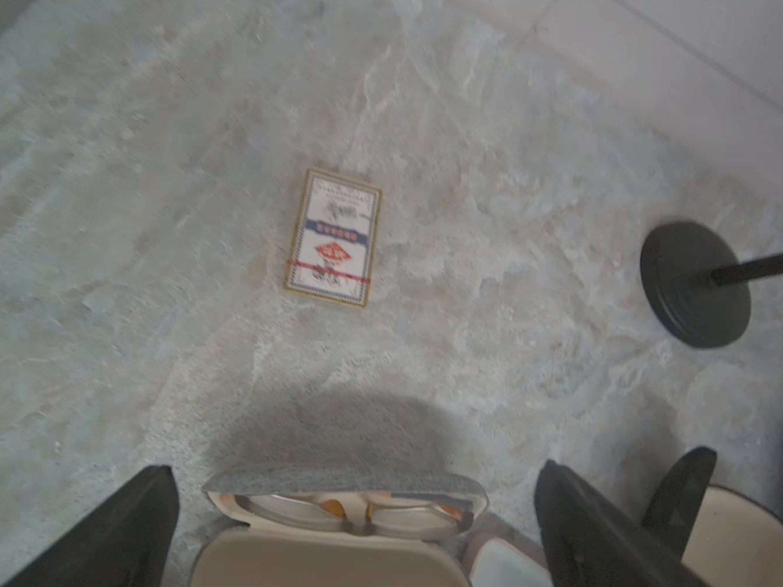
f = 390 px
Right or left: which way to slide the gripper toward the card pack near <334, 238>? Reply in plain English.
With respect to the fingers, the card pack near <334, 238> is located on the left.

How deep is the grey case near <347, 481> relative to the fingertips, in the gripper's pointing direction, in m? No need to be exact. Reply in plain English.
The grey case near <347, 481> lies ahead of the gripper tips, along the gripper axis, by 0.07 metres.

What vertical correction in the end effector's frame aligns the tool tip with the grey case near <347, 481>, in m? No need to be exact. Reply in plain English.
The TCP, moving up or down in the gripper frame to center on the grey case near <347, 481>, needs to go 0.10 metres down.

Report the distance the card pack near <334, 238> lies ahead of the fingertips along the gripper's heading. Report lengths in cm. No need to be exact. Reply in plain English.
The forward offset of the card pack near <334, 238> from the gripper's fingertips along the approach axis is 19 centimetres.

